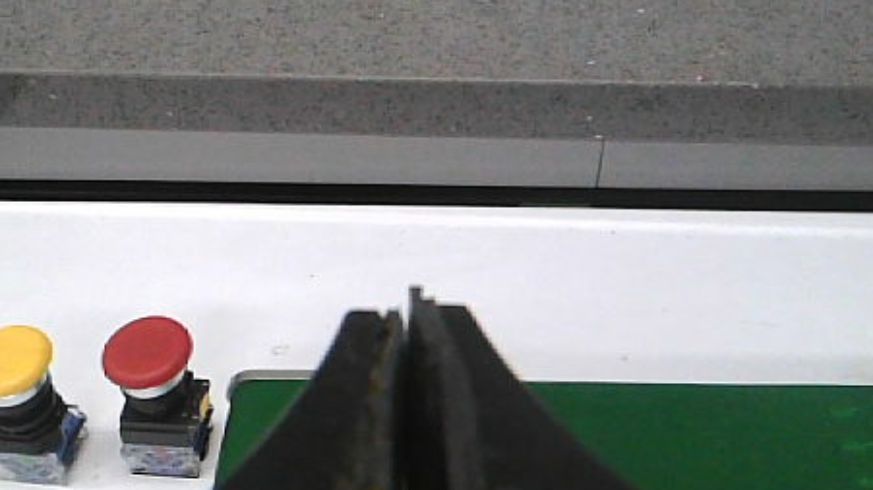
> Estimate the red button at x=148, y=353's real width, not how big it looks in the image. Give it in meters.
0.038 m
